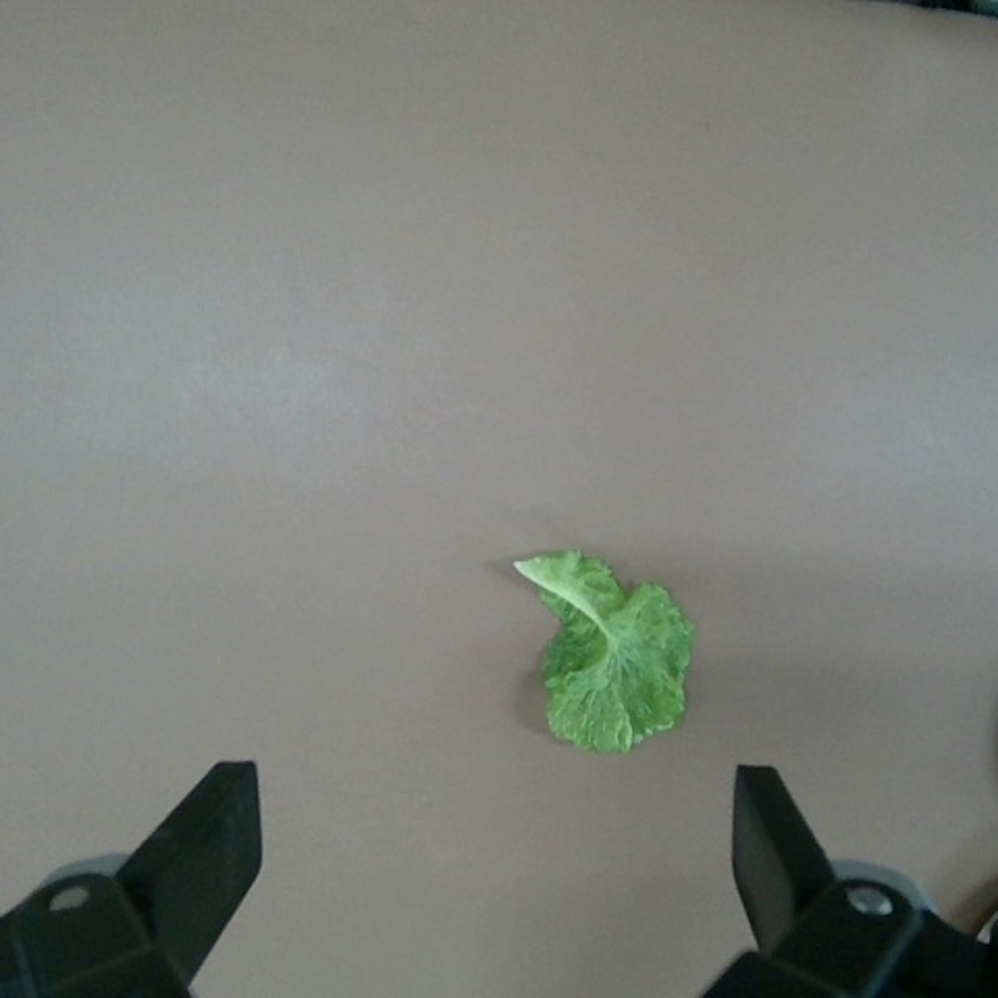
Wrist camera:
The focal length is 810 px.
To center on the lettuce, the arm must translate right.
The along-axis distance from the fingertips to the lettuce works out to 425 millimeters.
